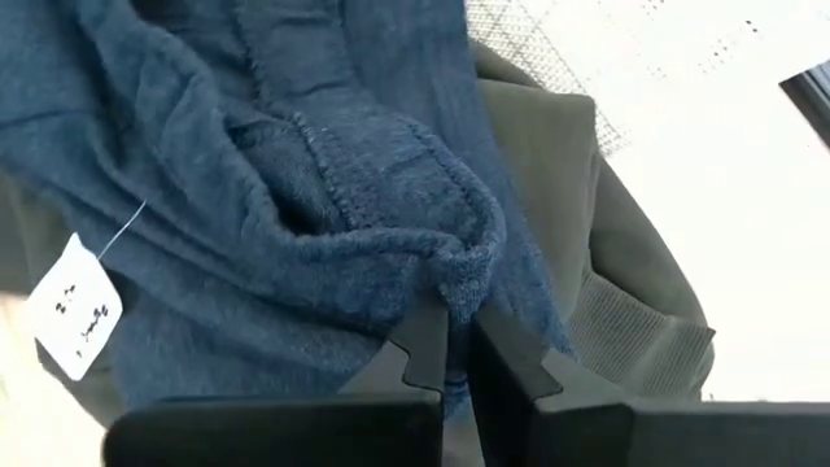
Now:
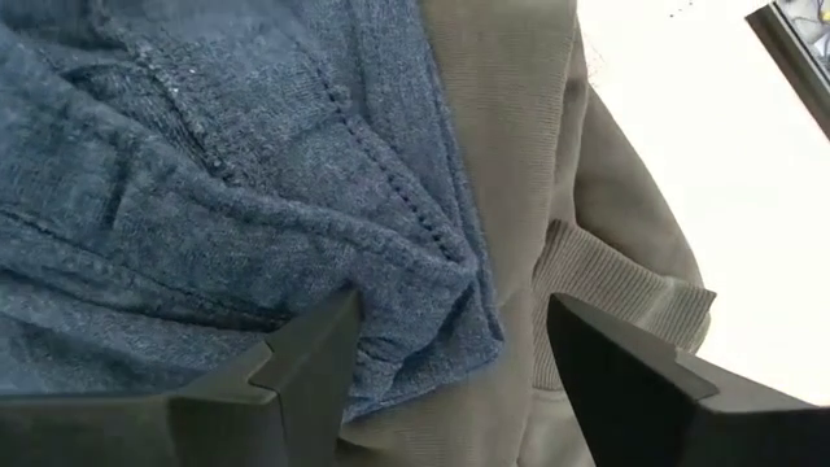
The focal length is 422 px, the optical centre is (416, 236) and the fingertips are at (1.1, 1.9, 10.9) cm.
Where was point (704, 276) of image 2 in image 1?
[706, 315]
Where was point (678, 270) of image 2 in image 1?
[682, 310]
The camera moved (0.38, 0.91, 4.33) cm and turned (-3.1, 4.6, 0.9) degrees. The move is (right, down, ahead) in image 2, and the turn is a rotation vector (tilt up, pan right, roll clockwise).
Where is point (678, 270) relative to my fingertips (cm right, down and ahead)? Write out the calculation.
Same point in image 1: (682, 310)
Lens distortion: small
Corrected for the turn = (682, 310) rotated by (3.1, -4.6, -0.9) degrees = (636, 280)
Disparity in x = 636 - 678 = -42 px
Pixels from centre = 636 - 416 = 220 px
Depth = (focal length * move right - pixels from centre * move ahead) / disparity = (422 * 0.38 - 220 * 4.33) / (-42) = (160.36 - 952.6) / (-42) = -792.24 / (-42) = 18.9 cm
Right of the camera: about 11.9 cm
Down from the camera: about 1.6 cm
Offset = (right, down, depth) - fingertips = (11.9, 1.6, 18.9) - (1.1, 1.9, 10.9) = (10.8, -0.3, 8.0) cm
Would the fingertips close on that exact spot? no
